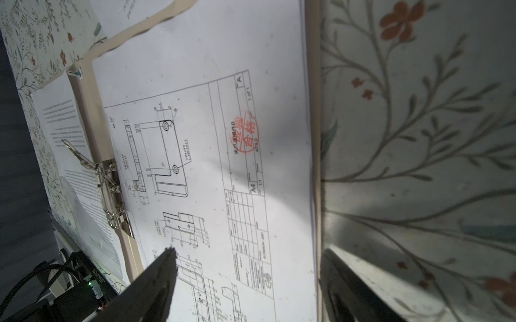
[request] How should I move, left or right, to get my gripper in line with the sheet at (52, 98)?
[reply] left
[request] How much up-down offset separates the red stamp from the TCP's approach line in the tool frame in millimetres? Digits only. Count up as positive.
[reply] 48
[request] What forward advance puts the fingertips level with the sheet at (52, 98) in millimetres? Digits only.
[reply] 223
[request] Please estimate how far the red stamp lies ahead of the gripper tips along its pointing axis. Measure in millimetres. Digits only.
[reply] 44
